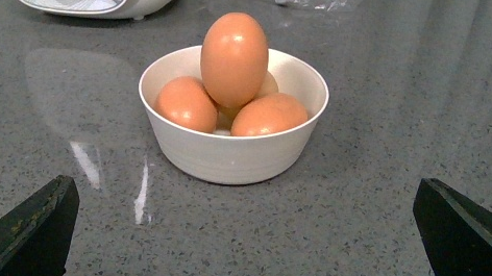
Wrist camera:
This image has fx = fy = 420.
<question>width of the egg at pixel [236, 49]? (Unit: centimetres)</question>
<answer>4.1</answer>
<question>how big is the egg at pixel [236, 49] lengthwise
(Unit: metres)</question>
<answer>0.059</answer>
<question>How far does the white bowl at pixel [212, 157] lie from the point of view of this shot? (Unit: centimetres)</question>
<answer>23.1</answer>
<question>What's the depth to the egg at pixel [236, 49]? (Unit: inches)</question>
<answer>9.7</answer>
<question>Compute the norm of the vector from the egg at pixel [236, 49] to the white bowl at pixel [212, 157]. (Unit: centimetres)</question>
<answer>6.5</answer>
